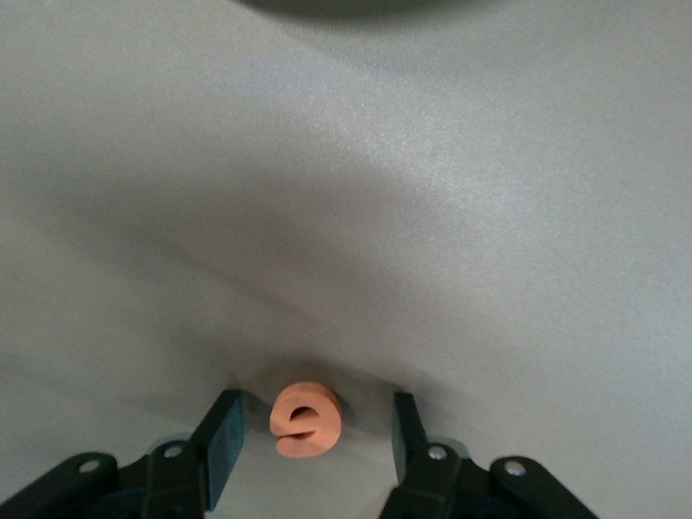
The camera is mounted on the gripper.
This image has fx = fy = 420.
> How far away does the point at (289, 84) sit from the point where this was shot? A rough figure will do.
Its depth is about 133 mm.
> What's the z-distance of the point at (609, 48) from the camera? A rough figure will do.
Roughly 134 mm from the viewpoint.
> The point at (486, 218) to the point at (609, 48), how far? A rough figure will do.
About 67 mm, straight-line.
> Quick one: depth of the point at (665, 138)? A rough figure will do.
Maybe 140 mm.
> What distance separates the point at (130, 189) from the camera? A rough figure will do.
Maybe 137 mm.
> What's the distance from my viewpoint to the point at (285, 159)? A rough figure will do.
The point at (285, 159) sits about 137 mm away.
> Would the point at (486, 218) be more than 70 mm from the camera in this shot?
Yes
